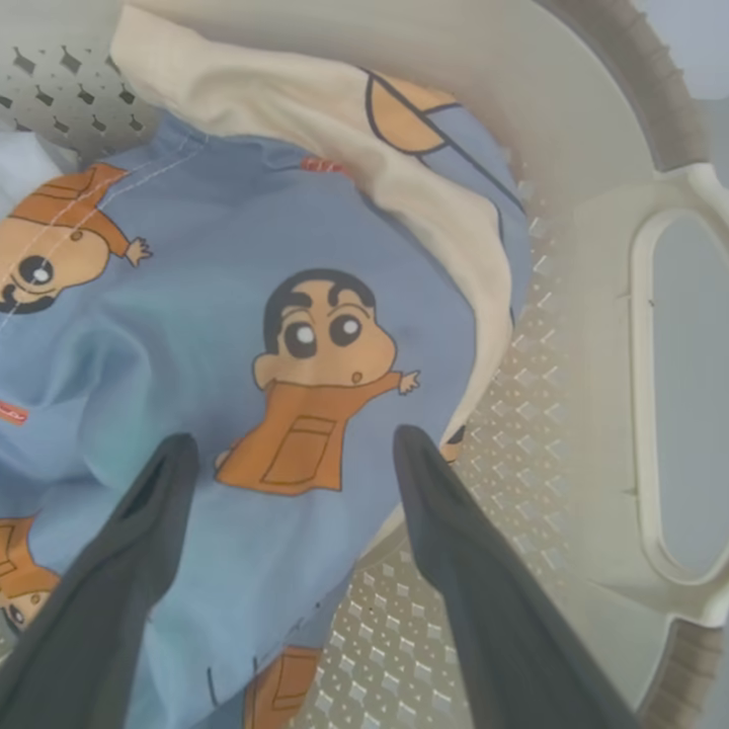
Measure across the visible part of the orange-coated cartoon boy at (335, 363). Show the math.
True size ≈ 4.8 cm
Opposite edges: (294, 494), (362, 281)
Size in the image = √((362 - 294)² + (494 - 281)²) = 224 px
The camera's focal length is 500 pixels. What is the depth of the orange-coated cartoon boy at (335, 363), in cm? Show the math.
Depth = focal length · true size / size in the image = 500 · 4.8 / 224 = 10.7 cm
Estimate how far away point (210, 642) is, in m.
0.110
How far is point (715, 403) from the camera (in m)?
0.283
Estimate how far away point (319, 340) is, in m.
0.100
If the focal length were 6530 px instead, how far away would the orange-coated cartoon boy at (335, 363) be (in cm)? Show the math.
Depth = focal length · true size / size in the image = 6530 · 4.8 / 224 = 139.9 cm
